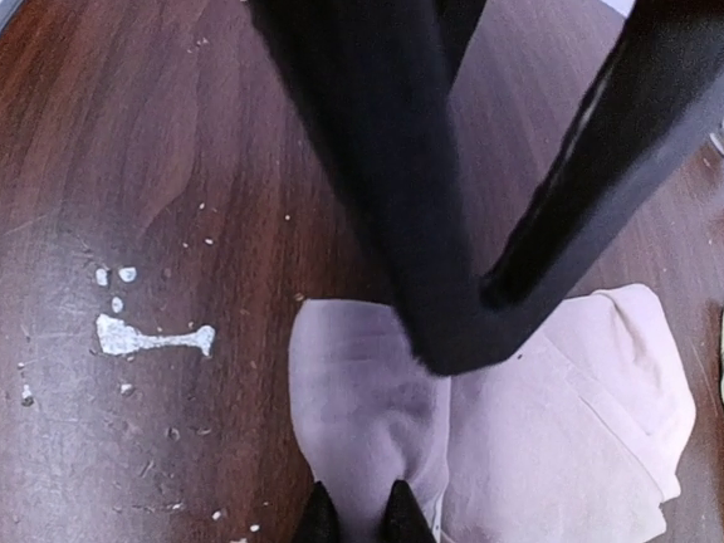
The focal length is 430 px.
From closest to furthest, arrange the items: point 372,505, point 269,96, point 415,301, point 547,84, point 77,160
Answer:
point 415,301 → point 372,505 → point 77,160 → point 269,96 → point 547,84

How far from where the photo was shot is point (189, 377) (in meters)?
0.100

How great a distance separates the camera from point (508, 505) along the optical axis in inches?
4.21

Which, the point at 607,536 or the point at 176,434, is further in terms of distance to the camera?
the point at 607,536

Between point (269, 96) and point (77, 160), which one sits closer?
point (77, 160)

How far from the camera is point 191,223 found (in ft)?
0.376

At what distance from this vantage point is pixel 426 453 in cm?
10.4

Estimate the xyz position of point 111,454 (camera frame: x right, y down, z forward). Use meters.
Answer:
(-0.062, 0.045, 0.087)

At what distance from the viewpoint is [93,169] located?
109 millimetres

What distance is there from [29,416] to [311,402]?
0.075m

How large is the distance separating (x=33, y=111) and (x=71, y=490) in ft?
0.389

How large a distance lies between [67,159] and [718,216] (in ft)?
1.294

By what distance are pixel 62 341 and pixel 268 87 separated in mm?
107

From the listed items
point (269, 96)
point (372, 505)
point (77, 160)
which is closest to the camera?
point (372, 505)

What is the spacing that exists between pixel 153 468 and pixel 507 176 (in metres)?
0.160

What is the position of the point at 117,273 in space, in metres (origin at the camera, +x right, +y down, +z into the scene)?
(-0.066, 0.001, 0.102)

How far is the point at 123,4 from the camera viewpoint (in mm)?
134

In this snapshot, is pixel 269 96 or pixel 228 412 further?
pixel 269 96

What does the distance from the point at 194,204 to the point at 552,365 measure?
0.126 metres

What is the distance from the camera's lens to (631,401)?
5.64 inches

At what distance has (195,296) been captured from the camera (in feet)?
0.355

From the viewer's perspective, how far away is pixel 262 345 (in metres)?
0.110

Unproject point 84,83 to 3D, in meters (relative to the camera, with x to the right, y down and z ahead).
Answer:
(-0.096, -0.065, 0.117)
